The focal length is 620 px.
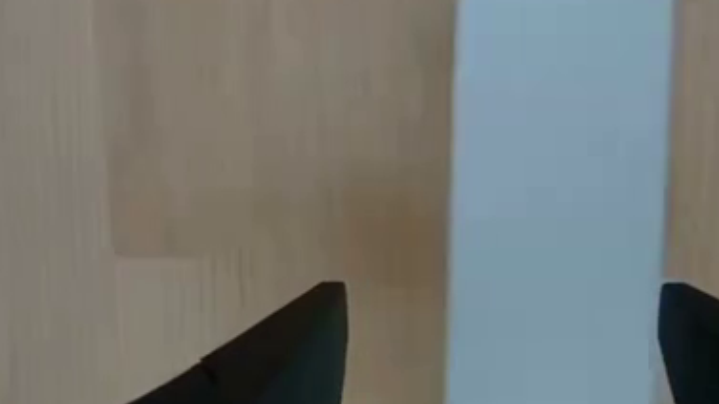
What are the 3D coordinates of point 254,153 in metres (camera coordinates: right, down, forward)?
(-0.028, -0.013, 0.176)

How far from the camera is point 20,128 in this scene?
188mm

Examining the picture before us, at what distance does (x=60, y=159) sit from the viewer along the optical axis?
0.19 meters

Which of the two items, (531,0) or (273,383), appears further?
(531,0)

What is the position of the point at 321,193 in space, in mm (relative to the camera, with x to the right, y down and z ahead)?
(-10, -2, 174)

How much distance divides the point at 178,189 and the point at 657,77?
5.26 inches

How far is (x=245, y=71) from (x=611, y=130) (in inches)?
3.93

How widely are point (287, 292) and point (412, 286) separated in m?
0.04

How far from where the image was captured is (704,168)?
154 mm

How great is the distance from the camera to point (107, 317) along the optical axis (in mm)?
189

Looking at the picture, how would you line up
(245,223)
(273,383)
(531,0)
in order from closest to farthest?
(273,383) → (531,0) → (245,223)

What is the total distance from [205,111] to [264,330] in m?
0.11

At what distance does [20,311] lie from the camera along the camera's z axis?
19.4cm

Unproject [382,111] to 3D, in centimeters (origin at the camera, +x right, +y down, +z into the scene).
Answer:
(0.7, -2.4, 16.8)

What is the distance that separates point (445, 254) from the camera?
0.554 feet

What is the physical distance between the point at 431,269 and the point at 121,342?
0.09 meters

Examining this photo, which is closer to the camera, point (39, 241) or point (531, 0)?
point (531, 0)

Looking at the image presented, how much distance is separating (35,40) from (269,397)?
15.4 cm

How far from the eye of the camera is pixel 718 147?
15.3 centimetres

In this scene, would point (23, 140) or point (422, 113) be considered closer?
point (422, 113)

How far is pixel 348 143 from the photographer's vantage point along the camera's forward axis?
171 millimetres

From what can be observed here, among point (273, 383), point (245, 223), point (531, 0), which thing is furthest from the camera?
point (245, 223)

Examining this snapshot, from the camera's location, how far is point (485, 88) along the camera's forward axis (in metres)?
0.16
